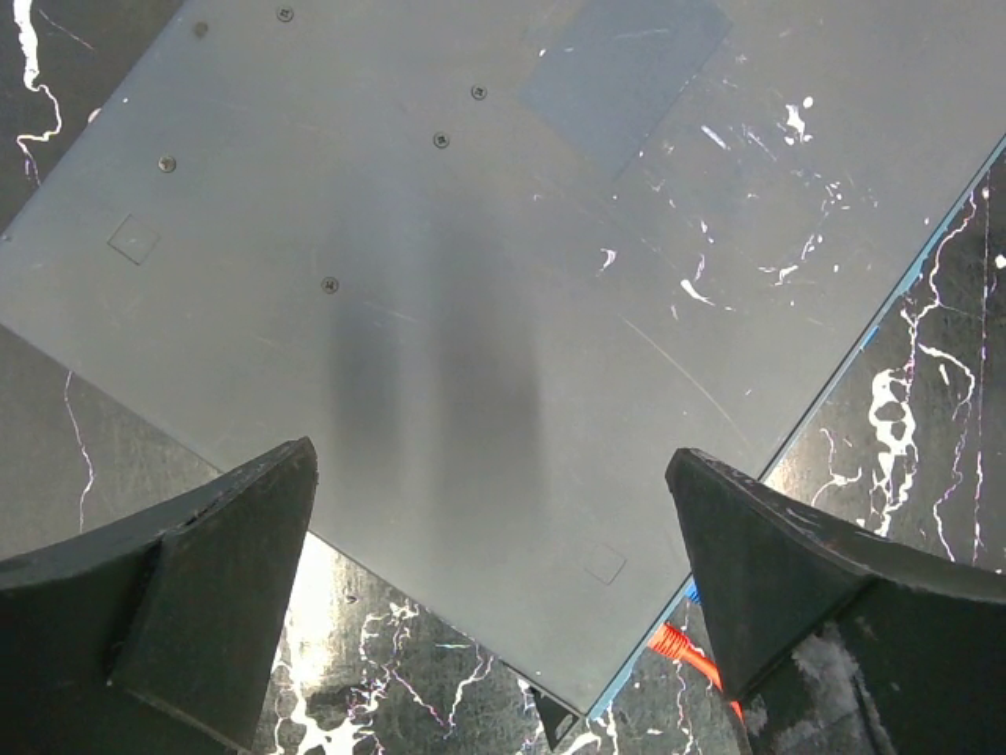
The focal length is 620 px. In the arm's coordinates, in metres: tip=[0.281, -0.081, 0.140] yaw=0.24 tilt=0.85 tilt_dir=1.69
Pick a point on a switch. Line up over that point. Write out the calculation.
Switch: at (472, 315)
Going straight down, the gripper lands at: (467, 427)
Offset right in the picture ~ 0.001 m
Offset up in the picture ~ 0.043 m
Picture right, in the arm's axes = (cos(yaw), sin(yaw)) = (cos(0.24), sin(0.24)) = (0.971, 0.238)
Picture up, in the arm's axes = (-sin(yaw), cos(yaw)) = (-0.238, 0.971)
Move = offset right * picture right + offset up * picture up = 0.001 * (0.971, 0.238) + 0.043 * (-0.238, 0.971) = (-0.009, 0.042) m
Target = tip + move = (0.281, -0.081) + (-0.009, 0.042) = (0.272, -0.039) m
Distance to move = sqrt((-0.009)**2 + 0.042**2) = 0.043 m
Lined up before the move (within 0.02 m)? 0.043 >= 0.02, so no
